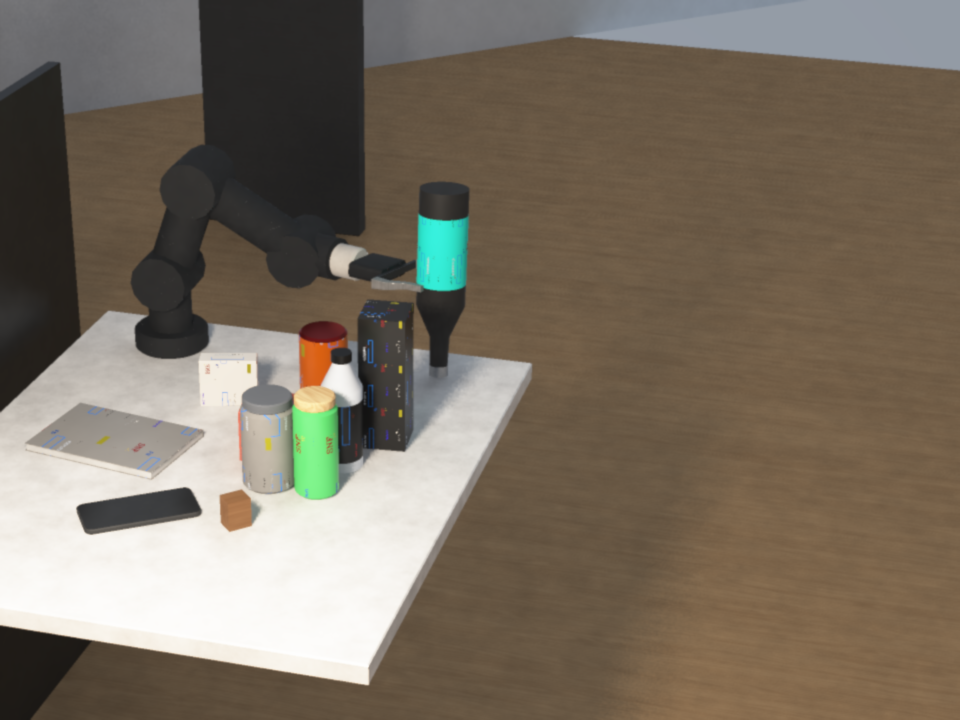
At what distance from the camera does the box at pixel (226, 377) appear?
2.97 meters.
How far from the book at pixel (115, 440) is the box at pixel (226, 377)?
0.21 meters.
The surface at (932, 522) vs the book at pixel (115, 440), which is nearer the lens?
The book at pixel (115, 440).
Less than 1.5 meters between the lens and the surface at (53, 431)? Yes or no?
No.
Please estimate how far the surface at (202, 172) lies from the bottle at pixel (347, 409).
0.48 meters.
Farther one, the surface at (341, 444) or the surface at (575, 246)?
The surface at (575, 246).
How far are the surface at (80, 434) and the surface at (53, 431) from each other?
0.04 meters.
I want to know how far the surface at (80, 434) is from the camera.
2.87 meters.
